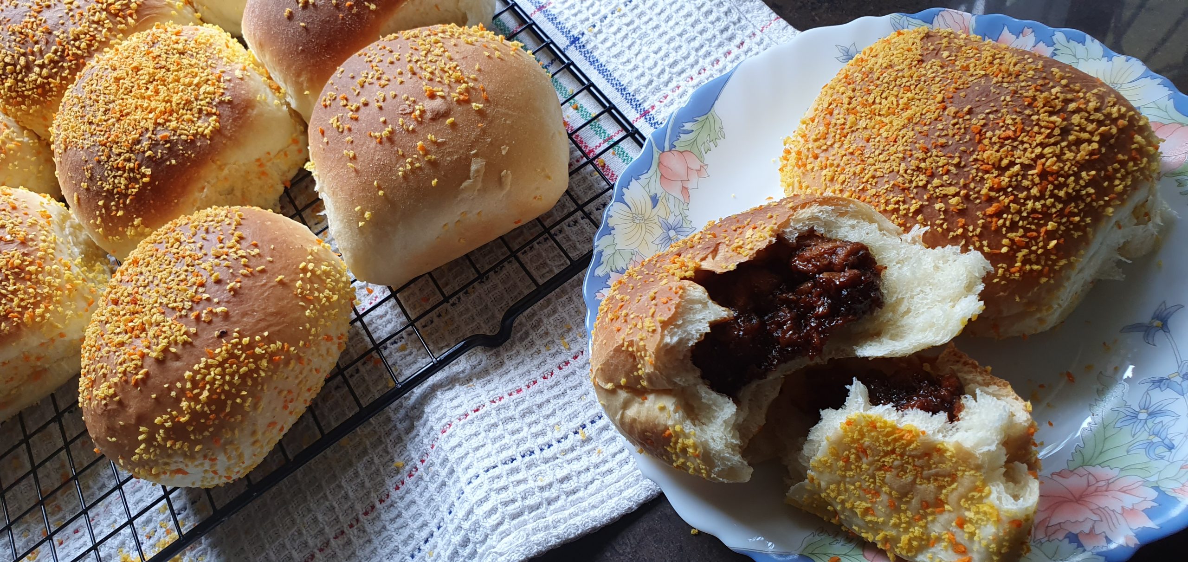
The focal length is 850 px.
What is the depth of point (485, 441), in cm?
23.6
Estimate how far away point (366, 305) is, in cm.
26.2
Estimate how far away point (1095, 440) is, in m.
0.20
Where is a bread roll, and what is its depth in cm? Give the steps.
Location: (715, 346)
Endpoints: (597, 392), (976, 253)
Span in pixels = sqrt((976 - 597)**2 + (392 - 253)**2) = 404 px
Physical span ~ 9.0 cm
Depth = focal length * physical span / span in pixels = 850 * 9.0 / 404 = 18.9 cm
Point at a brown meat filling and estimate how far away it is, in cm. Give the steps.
Location: (783, 306)
Endpoints: (695, 364), (868, 252)
Span in pixels = sqrt((868 - 695)**2 + (364 - 252)**2) = 206 px
Physical span ~ 4.6 cm
Depth = focal length * physical span / span in pixels = 850 * 4.6 / 206 = 19.0 cm
